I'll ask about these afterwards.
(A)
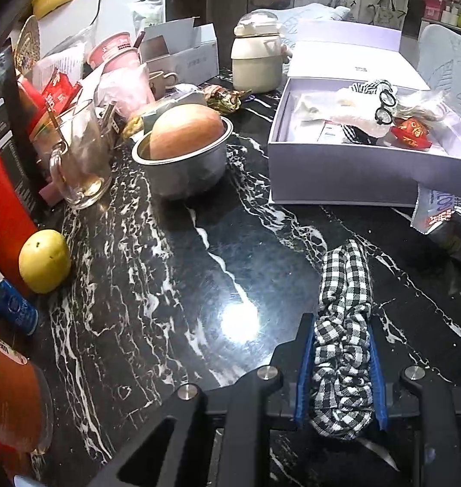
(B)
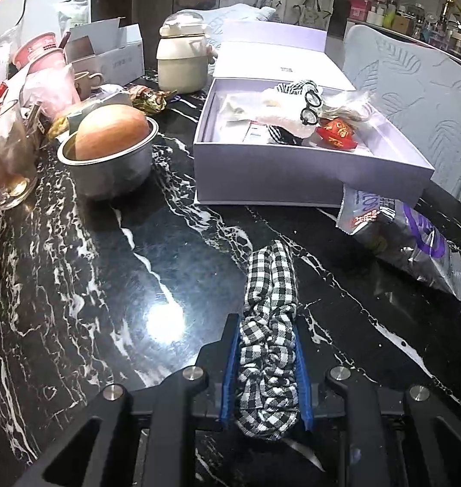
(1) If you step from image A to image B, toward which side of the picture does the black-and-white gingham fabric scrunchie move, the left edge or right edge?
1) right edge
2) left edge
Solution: 2) left edge
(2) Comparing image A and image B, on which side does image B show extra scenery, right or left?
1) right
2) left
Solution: 1) right
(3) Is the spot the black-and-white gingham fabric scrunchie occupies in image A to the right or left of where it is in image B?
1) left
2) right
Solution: 2) right
